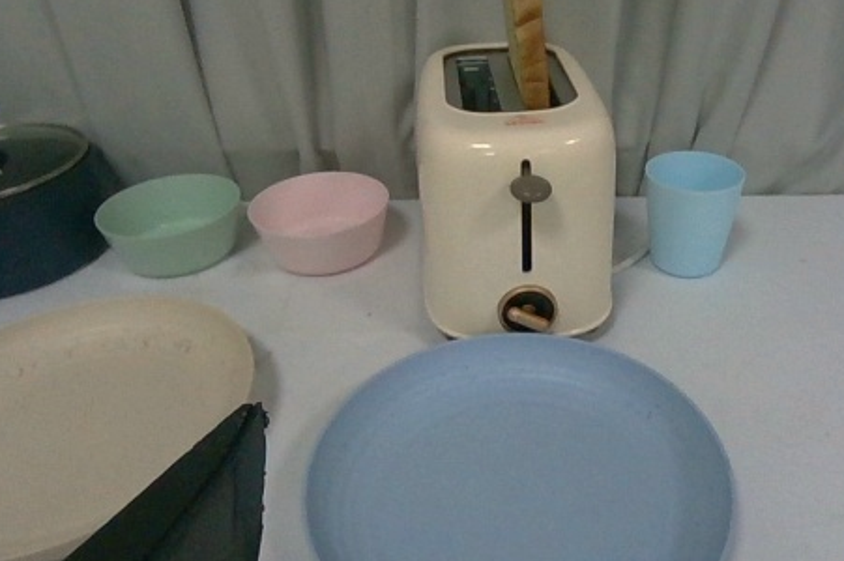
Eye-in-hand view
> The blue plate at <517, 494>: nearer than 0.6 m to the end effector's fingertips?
yes
